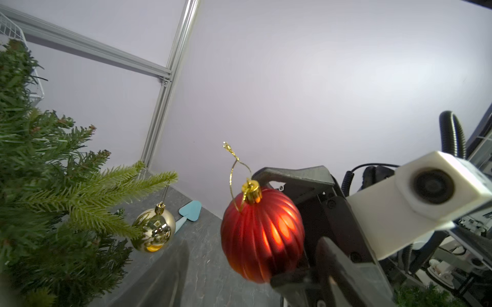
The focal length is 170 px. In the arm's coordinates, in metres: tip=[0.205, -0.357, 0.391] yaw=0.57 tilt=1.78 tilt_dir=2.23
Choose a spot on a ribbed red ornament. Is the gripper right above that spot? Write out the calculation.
Ribbed red ornament: pixel (262, 233)
Going straight down, the gripper lands at: (248, 248)
Offset right in the image ≈ 0.003 m
Offset up in the image ≈ -0.003 m
Image right, in the arm's axes = (cos(yaw), sin(yaw)) = (cos(0.57), sin(0.57)) = (0.842, 0.540)
Image up, in the arm's axes = (-sin(yaw), cos(yaw)) = (-0.540, 0.842)
Move = offset right × image right + offset up × image up = 0.003 × (0.842, 0.540) + (-0.003) × (-0.540, 0.842) = (0.004, -0.001) m
New position = tip + move = (0.205, -0.357) + (0.004, -0.001) = (0.209, -0.358) m
Distance to move = √(0.004² + (-0.001)²) = 0.004 m
Lined up (within 0.02 m)? 0.004 < 0.02, so yes
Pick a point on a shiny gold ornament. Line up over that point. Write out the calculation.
Shiny gold ornament: pixel (156, 223)
Going straight down, the gripper lands at: (248, 248)
Offset right in the image ≈ -0.088 m
Offset up in the image ≈ 0.134 m
Image right, in the arm's axes = (cos(yaw), sin(yaw)) = (cos(0.57), sin(0.57)) = (0.842, 0.540)
Image up, in the arm's axes = (-sin(yaw), cos(yaw)) = (-0.540, 0.842)
Move = offset right × image right + offset up × image up = -0.088 × (0.842, 0.540) + 0.134 × (-0.540, 0.842) = (-0.146, 0.065) m
New position = tip + move = (0.205, -0.357) + (-0.146, 0.065) = (0.059, -0.292) m
Distance to move = √((-0.146)² + 0.065²) = 0.160 m
Lined up before the move (within 0.02 m)? 0.160 ≥ 0.02, so no
